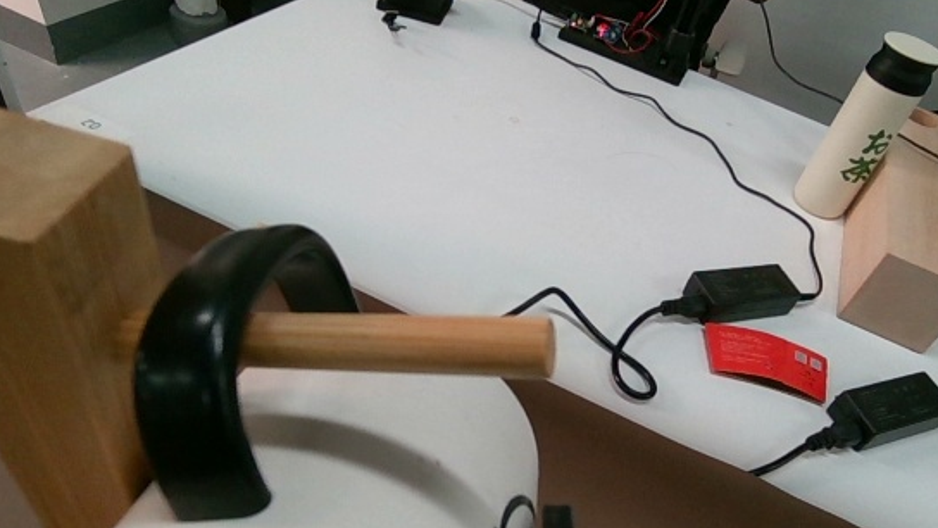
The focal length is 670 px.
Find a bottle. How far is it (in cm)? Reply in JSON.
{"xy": [869, 121], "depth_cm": 73.8}
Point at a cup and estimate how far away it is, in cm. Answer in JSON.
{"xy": [361, 509], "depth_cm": 11.7}
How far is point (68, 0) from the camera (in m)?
1.755
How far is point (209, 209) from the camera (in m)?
0.590
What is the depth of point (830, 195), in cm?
80.3
